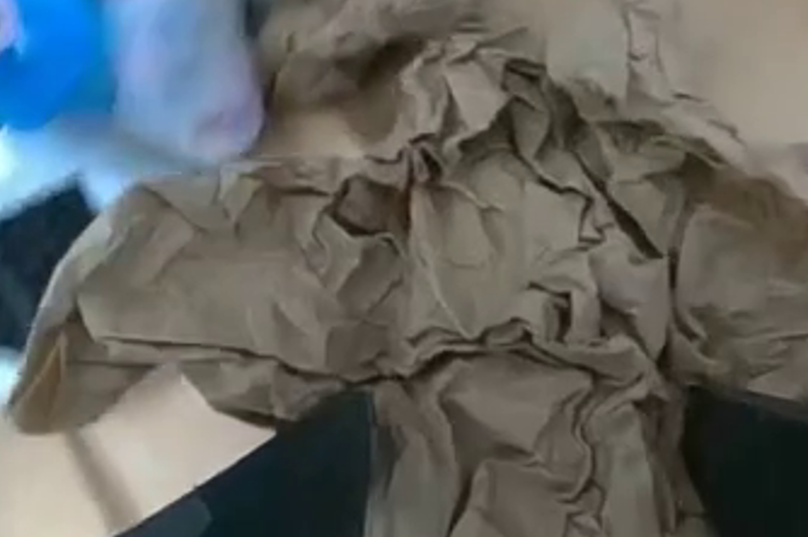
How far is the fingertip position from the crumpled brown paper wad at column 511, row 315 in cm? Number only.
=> 1.4
